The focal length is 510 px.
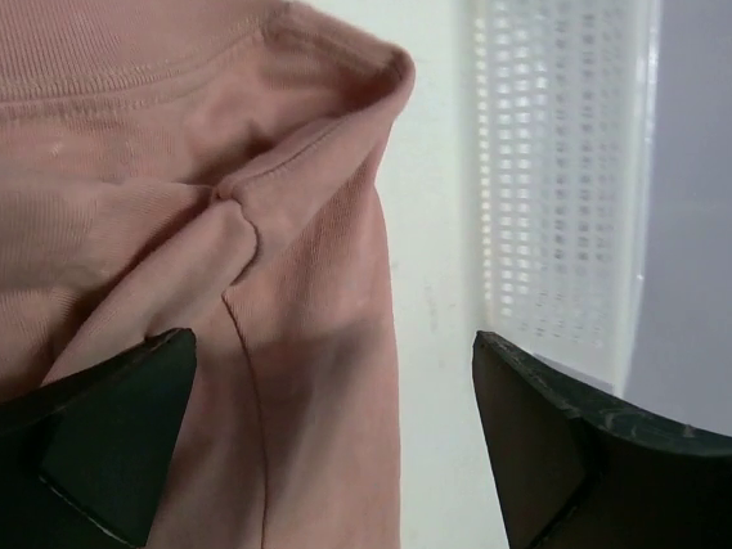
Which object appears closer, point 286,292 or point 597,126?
point 286,292

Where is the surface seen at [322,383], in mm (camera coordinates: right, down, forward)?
(-17, 42, 195)

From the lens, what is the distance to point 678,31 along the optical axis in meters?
0.488

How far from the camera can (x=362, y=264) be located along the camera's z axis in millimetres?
203

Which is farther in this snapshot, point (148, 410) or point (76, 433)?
point (148, 410)

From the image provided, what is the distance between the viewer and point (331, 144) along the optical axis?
17.3 centimetres

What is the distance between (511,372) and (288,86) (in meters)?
0.126

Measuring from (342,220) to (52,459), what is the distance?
13.1cm

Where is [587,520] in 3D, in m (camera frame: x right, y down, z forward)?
(0.034, 0.038, 0.077)

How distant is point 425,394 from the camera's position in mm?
305

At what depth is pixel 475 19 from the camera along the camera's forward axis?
1.084 ft

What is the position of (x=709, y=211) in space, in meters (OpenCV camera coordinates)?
(0.346, -0.063, 0.519)

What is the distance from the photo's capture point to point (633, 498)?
0.065 meters

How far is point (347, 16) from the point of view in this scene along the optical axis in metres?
0.208

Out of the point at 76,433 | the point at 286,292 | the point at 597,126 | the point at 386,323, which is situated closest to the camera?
the point at 76,433

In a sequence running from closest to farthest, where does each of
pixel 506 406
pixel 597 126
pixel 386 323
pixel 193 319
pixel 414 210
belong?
pixel 506 406, pixel 193 319, pixel 386 323, pixel 414 210, pixel 597 126

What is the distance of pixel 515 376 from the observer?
11.0 centimetres

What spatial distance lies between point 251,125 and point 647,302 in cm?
54.3

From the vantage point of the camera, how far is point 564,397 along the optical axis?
0.093 metres

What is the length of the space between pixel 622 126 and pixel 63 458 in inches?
13.22

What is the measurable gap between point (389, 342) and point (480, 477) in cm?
24.8

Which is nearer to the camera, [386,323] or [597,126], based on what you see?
[386,323]

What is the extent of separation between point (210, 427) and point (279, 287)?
0.053m
